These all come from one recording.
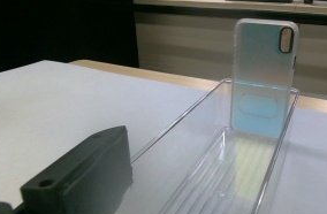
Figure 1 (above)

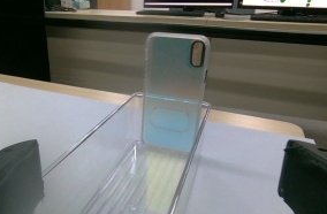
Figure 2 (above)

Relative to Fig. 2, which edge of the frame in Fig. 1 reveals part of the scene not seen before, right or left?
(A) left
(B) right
(A) left
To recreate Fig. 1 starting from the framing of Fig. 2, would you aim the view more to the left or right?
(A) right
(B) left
(B) left
